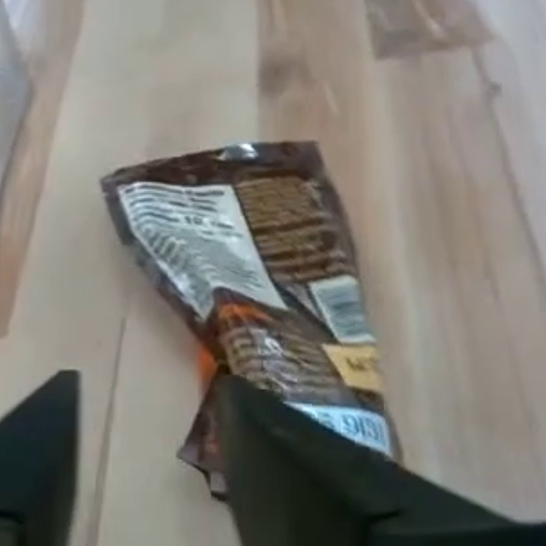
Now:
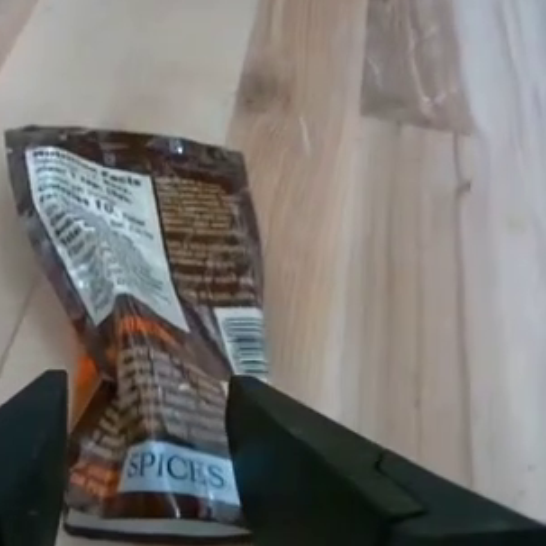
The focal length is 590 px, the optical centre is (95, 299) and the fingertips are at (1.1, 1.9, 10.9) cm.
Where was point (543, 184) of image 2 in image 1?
out of view
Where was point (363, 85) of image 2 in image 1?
[372, 34]
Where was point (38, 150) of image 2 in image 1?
[129, 187]
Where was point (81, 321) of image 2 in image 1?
[191, 319]
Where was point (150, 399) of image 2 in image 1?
[255, 367]
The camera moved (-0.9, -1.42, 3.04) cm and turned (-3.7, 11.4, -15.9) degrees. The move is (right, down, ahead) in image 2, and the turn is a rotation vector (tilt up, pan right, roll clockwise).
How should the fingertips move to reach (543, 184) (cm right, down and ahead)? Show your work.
In image 1: out of view, so can't triangulate
Depth by eye ≈ 19.1 cm
Right of the camera ≈ 14.7 cm
Down from the camera ≈ -3.8 cm
Offset = (right, down, depth) − fingertips = (14.7, -3.8, 19.1) − (1.1, 1.9, 10.9) = (13.6, -5.7, 8.2) cm
Between the fingers? no
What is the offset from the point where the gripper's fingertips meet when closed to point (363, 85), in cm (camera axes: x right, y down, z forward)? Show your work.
In image 1: (372, 34)
Lens distortion: small
Without the rotation = (372, 34) rotated by (3.7, -11.4, 15.9) degrees = (308, 78)
Shift in x = 308 − 363 = -55 px
Pixels from centre = 308 − 95 = 213 px
Depth = (focal length × move right − pixels from centre × move ahead) ÷ shift = (590 × (-0.9) − 213 × 3.04) ÷ (-55) = (-531 − 647.52) ÷ (-55) = -1178.52 ÷ (-55) = 21.4 cm
Right of the camera = (x − centre x) × depth ÷ focal length = (363 − 95) × 21.4 ÷ 590 = 9.7 cm
Down from the camera = (y − centre y) × depth ÷ focal length = (85 − 299) × 21.4 ÷ 590 = -7.8 cm
Offset = (right, down, depth) − fingertips = (9.7, -7.8, 21.4) − (1.1, 1.9, 10.9) = (8.6, -9.7, 10.5) cm
Between the fingers? no
